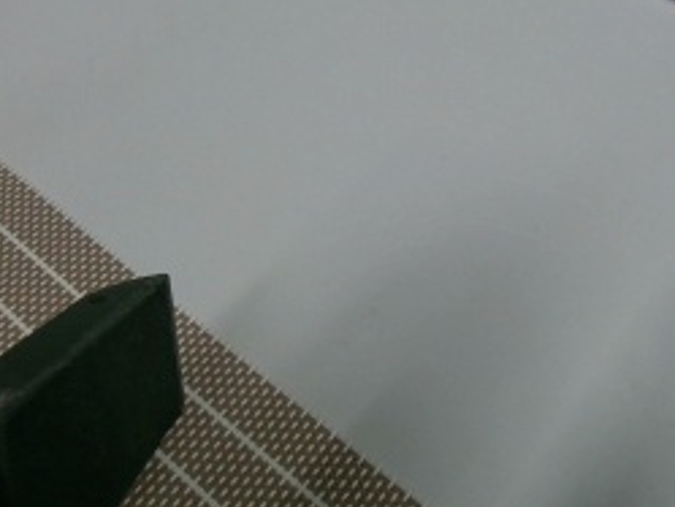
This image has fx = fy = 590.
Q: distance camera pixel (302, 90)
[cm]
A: 18.5 cm.
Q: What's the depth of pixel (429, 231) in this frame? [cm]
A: 15.3 cm.
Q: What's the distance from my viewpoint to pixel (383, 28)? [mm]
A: 199 mm.
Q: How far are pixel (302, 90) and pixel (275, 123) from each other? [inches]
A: 0.6 in.
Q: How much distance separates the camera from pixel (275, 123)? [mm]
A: 178 mm.
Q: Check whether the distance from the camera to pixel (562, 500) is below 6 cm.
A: No.
